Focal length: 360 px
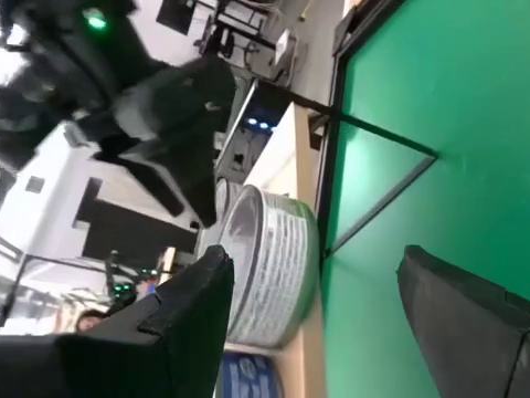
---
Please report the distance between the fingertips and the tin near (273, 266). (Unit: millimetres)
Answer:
about 65mm
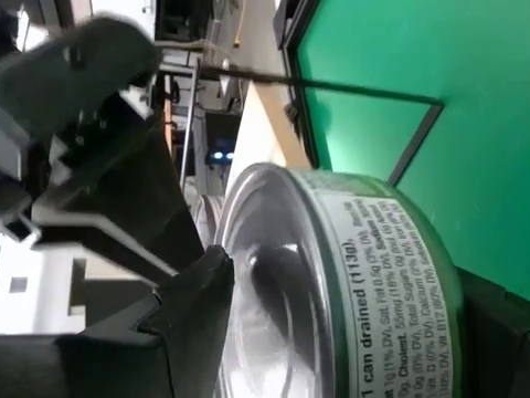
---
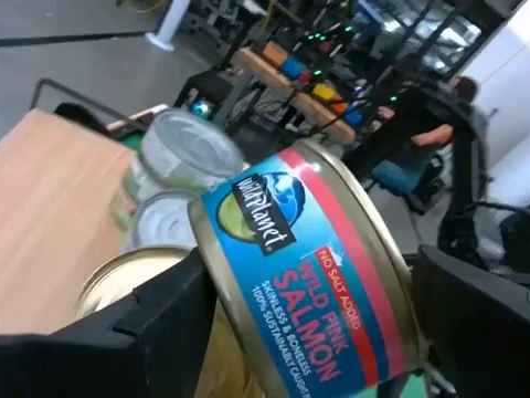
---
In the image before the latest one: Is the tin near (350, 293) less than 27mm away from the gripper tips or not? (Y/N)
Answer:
N
